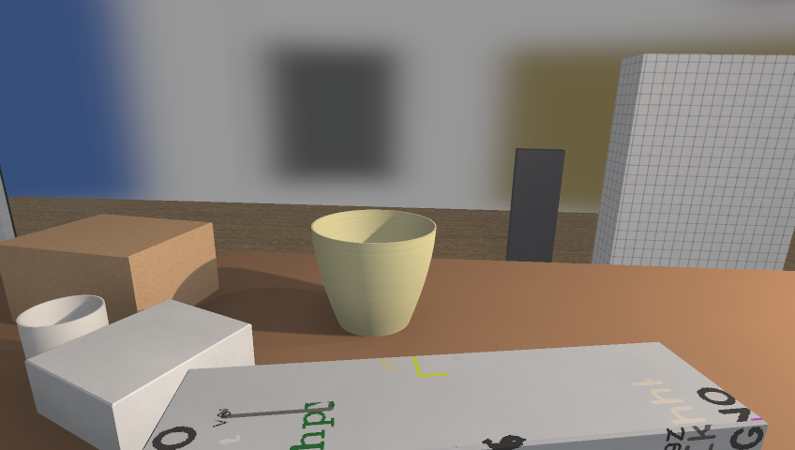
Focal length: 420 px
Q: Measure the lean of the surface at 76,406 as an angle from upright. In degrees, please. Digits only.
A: 0
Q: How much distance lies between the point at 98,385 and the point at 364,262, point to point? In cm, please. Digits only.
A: 16.1
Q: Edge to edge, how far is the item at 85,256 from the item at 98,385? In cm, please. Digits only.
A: 2.2
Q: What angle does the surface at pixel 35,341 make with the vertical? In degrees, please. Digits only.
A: 0
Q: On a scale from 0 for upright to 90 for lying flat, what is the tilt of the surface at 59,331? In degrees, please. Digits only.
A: 0
